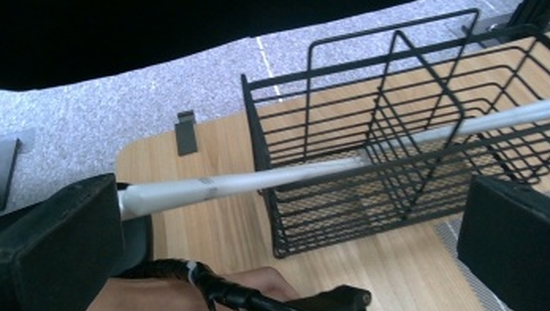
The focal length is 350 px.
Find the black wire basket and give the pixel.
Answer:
[414,126]

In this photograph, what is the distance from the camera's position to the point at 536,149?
335mm

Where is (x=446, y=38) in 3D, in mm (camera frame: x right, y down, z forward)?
(680, -464, 1415)

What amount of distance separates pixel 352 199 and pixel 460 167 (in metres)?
0.107

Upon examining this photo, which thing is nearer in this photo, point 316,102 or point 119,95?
point 316,102

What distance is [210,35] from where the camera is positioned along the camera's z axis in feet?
3.689

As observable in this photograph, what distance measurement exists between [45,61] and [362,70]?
1070 millimetres

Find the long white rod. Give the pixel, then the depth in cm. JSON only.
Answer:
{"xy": [316, 172], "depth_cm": 18.5}

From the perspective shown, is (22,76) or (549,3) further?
(549,3)

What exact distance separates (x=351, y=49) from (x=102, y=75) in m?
0.933

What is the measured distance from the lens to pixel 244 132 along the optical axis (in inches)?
14.52

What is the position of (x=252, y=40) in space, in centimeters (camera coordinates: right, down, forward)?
(-9.7, -48.9, 147.8)

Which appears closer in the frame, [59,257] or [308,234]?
[59,257]

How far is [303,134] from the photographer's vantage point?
0.364m

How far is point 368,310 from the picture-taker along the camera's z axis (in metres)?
0.259

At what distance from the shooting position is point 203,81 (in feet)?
4.432

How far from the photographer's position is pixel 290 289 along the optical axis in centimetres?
22.4

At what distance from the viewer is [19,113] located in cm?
130.9

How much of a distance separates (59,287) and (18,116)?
1584 millimetres
